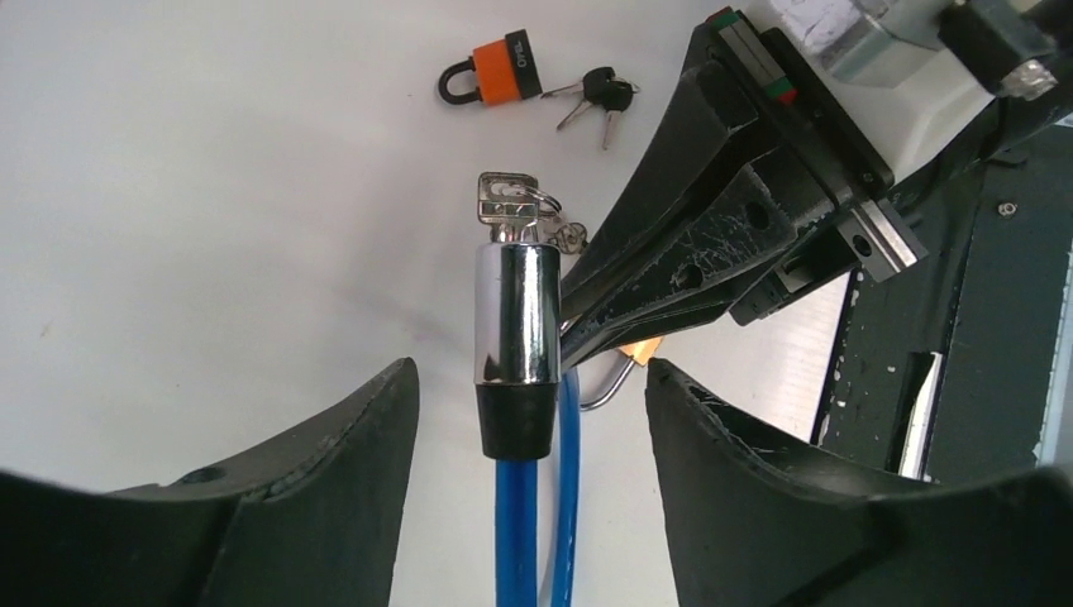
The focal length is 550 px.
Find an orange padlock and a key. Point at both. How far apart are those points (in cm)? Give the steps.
Orange padlock: pixel (501, 63), depth ≈ 37.9 cm
Key: pixel (616, 101), depth ≈ 38.3 cm
Offset in the image plane ≈ 8.5 cm
Depth offset = 38.3 − 37.9 = 0.4 cm
Total distance = √(offset in the image plane² + depth offset²) = √(8.5² + 0.4²) = 8.5 cm
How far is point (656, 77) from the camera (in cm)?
39.1
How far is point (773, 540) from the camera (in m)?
0.07
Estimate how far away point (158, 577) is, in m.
0.05
